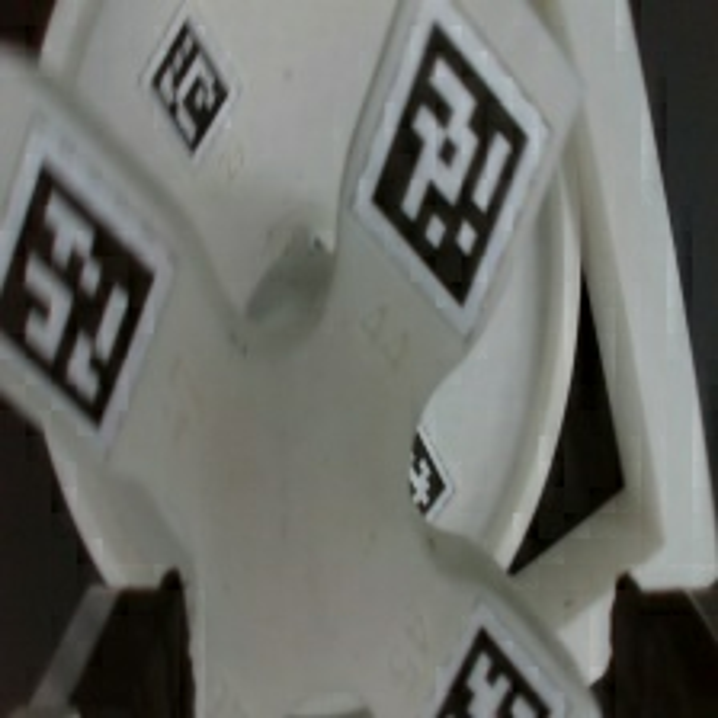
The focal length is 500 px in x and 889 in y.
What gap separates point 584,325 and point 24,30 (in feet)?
0.728

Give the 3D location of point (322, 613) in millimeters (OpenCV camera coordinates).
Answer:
(-8, 27, 95)

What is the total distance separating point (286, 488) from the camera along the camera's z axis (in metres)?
0.091

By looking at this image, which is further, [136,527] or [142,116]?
[136,527]

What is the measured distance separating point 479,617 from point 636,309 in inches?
4.58

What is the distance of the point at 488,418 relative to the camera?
0.696 ft

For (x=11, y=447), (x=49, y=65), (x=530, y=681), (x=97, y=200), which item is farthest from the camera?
(x=11, y=447)

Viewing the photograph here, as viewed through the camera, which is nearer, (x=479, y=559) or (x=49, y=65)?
(x=479, y=559)

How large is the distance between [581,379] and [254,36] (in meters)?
0.152

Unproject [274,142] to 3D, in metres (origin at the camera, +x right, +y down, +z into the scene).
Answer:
(-0.033, -0.044, 0.186)

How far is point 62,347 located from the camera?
84mm

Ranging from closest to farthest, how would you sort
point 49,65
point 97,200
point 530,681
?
1. point 97,200
2. point 530,681
3. point 49,65

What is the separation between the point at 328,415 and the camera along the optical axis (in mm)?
89

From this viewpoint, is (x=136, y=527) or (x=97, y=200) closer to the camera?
(x=97, y=200)

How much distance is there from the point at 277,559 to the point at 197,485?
0.053 feet

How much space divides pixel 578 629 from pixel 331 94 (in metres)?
0.153

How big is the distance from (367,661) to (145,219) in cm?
6.0

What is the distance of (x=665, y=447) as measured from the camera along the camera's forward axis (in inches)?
7.51

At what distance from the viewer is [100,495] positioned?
0.199 meters

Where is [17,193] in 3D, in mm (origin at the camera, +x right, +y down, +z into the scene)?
(-55, -14, 80)

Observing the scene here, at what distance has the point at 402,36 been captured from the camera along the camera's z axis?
0.265 ft

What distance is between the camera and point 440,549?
0.100m

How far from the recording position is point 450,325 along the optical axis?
89 millimetres
